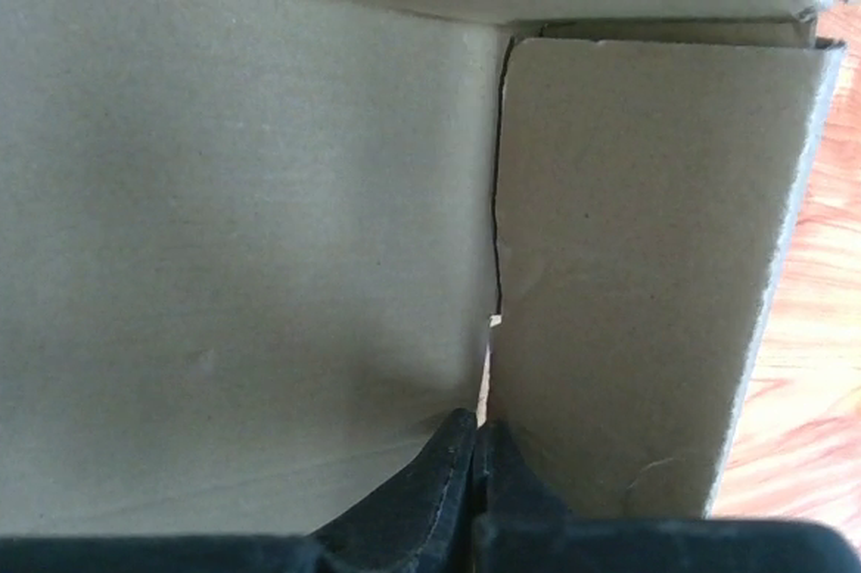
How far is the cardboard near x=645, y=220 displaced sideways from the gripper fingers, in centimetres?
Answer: 3.1 cm to the right
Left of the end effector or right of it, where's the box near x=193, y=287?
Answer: left
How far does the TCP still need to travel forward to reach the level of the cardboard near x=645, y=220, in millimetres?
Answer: about 8 mm
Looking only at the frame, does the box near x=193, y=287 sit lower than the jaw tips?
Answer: no
